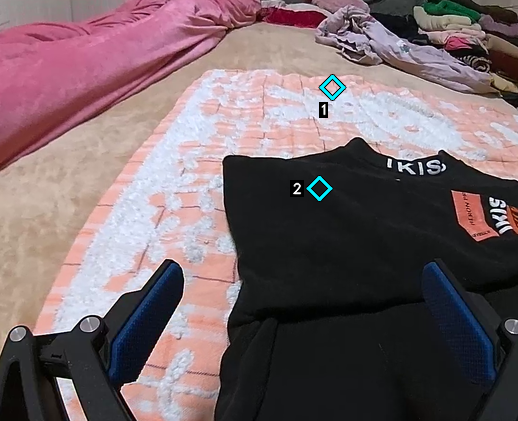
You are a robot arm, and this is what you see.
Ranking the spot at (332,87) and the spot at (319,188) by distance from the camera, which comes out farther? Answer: spot at (332,87)
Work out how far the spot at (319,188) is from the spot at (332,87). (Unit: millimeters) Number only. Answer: 400
